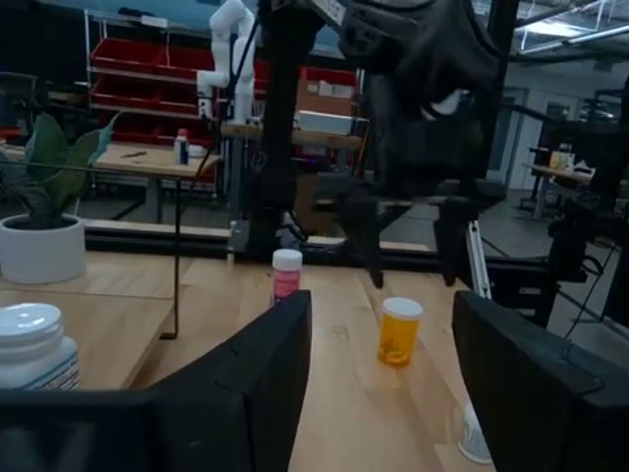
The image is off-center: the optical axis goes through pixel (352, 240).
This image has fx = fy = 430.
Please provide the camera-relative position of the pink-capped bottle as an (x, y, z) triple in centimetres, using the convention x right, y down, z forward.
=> -8.6, 2.2, 56.0
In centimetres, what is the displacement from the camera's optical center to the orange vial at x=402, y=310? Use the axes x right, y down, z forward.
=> 5.7, 7.8, 47.1
